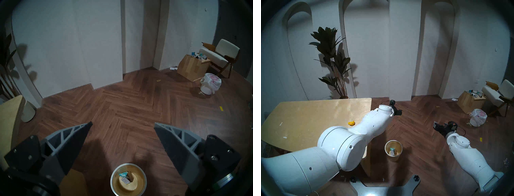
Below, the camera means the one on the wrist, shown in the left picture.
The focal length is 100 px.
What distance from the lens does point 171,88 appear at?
4.658ft

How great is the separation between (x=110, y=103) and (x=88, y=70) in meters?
0.526

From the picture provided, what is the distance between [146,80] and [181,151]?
158.1 cm

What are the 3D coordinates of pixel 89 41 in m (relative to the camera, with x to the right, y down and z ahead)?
(-0.391, -0.631, 1.028)

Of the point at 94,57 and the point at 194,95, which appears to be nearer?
the point at 94,57

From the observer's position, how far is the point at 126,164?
1.784ft

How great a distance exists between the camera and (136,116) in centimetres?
106.4

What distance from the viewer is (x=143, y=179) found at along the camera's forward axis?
0.487 meters

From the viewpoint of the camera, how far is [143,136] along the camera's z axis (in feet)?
2.926

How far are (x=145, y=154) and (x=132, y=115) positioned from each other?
424 mm

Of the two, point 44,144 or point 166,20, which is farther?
point 166,20

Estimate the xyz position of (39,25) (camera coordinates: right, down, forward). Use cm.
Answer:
(-94.5, -80.7, 79.4)

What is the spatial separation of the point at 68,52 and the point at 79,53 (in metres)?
0.137

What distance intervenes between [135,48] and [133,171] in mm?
1627

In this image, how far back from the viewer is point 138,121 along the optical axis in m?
1.015

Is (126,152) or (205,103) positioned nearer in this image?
(126,152)

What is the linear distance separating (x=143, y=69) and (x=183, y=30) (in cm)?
104.3

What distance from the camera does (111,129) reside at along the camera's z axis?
956 mm

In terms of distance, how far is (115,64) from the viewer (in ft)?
4.439

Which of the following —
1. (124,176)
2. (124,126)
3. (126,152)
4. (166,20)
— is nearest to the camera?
(124,176)

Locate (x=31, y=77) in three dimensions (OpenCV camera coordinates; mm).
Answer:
(-1247, -272, 1078)

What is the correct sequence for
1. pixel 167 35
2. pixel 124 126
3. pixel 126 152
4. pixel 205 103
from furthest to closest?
pixel 167 35, pixel 205 103, pixel 124 126, pixel 126 152

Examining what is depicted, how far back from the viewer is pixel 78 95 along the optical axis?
1346 mm
